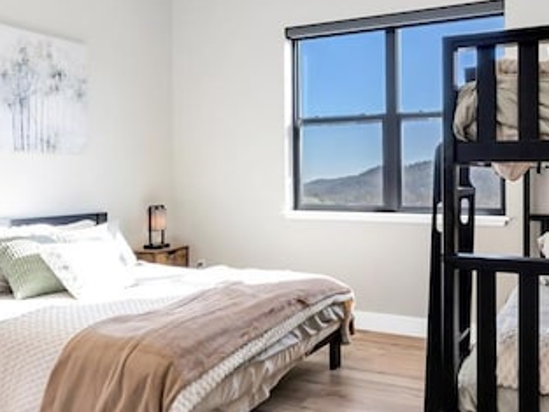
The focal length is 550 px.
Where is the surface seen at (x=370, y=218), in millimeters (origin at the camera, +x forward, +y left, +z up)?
(3763, -680, -81)

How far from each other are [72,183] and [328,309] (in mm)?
2010

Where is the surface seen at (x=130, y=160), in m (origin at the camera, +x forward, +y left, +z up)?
(4.31, 1.04, 0.35)

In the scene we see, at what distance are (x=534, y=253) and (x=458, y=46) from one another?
1974 mm

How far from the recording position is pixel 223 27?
433 centimetres

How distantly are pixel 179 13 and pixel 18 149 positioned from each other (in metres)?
1.75

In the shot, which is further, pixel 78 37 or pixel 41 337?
pixel 78 37

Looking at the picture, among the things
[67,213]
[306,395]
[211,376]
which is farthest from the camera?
[67,213]

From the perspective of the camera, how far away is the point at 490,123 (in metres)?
1.55

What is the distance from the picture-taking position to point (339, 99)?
401 centimetres

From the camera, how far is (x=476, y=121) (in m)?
1.59

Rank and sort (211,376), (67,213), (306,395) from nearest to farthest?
(211,376)
(306,395)
(67,213)

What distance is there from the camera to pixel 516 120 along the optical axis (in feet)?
4.99

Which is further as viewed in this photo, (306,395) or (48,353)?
(306,395)

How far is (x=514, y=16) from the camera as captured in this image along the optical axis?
312cm

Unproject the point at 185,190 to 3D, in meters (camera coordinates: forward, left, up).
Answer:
(4.63, 0.70, 0.14)

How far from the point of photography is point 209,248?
453cm

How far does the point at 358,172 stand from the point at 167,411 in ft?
8.02

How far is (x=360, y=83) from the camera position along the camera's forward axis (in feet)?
12.8

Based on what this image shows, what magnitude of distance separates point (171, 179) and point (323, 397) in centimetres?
248

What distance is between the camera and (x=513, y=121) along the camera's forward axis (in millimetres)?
1529

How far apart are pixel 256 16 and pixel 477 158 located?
9.77ft

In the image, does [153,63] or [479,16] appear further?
[153,63]
